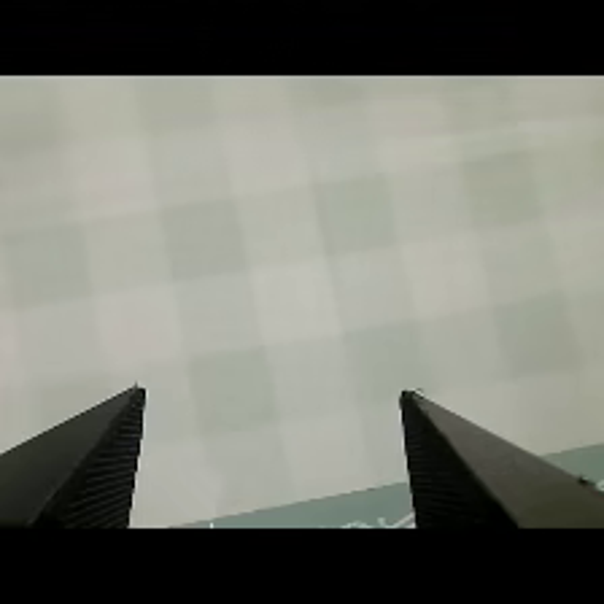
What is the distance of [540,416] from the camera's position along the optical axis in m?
0.325

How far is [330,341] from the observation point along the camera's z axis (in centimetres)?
32.4

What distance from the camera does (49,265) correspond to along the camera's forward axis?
32.0 cm

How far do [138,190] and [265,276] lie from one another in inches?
3.05

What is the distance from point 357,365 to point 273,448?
0.058m

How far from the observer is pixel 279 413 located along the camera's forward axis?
31.8cm

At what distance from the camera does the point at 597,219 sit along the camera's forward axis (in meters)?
0.338

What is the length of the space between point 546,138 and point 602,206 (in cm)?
4.6

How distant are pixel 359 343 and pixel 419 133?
11.5cm

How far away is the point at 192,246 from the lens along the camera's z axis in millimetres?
325

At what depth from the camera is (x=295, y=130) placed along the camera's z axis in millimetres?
334

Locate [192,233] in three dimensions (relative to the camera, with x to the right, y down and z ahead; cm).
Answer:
(-4.5, -4.0, 32.6)

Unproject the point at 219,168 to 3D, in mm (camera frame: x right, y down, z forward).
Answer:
(-31, -74, 330)

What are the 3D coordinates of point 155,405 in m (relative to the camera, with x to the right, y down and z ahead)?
(-0.062, 0.045, 0.316)

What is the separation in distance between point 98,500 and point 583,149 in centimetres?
32.9

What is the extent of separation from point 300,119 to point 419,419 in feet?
0.837

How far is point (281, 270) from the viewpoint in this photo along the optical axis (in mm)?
326

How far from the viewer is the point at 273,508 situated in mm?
313

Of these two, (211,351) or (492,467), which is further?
(211,351)

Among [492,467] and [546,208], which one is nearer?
[492,467]
